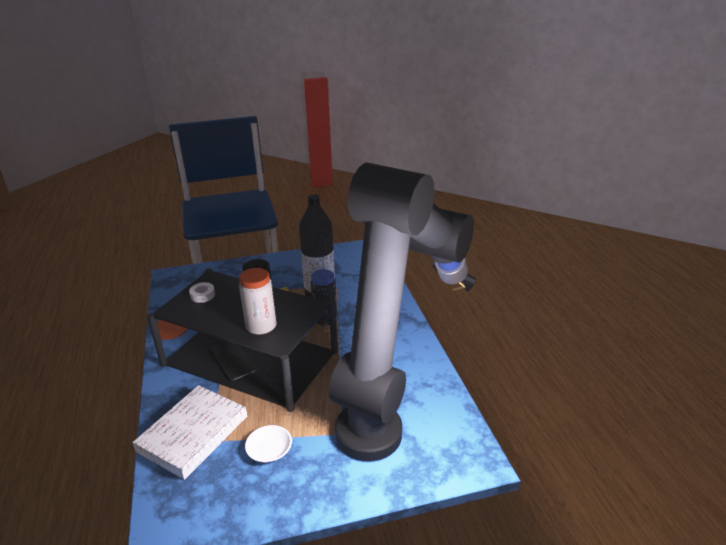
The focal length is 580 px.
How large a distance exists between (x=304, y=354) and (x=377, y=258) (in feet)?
1.667

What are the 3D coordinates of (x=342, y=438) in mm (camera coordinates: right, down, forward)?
(-41, 335, 1174)

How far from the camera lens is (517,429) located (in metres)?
2.258

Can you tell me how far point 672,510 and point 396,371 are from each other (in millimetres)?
1426

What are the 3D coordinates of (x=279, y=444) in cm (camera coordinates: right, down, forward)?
(-17.4, 35.6, 120.2)

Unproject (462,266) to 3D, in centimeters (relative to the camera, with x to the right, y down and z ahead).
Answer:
(23.7, -1.4, 138.7)

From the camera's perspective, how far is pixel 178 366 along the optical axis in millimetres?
1408

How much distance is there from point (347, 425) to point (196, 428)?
0.314 meters

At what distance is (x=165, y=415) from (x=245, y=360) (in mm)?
237

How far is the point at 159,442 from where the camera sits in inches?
46.37

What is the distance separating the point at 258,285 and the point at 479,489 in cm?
59.2

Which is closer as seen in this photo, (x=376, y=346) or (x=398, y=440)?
(x=376, y=346)

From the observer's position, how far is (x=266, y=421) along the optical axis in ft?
4.136

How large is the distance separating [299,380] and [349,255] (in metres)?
0.582

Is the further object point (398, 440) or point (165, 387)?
point (165, 387)

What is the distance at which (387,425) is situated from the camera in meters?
1.191

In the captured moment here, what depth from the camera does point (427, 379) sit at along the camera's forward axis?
136.5 cm

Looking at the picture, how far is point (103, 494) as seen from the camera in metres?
2.039

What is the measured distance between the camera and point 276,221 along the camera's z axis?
2768 millimetres

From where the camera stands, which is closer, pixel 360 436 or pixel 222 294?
pixel 360 436

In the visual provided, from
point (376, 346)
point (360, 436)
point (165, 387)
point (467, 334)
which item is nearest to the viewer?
point (376, 346)

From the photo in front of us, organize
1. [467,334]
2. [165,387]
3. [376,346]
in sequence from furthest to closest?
[467,334] → [165,387] → [376,346]

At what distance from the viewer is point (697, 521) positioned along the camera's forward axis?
1.912 m
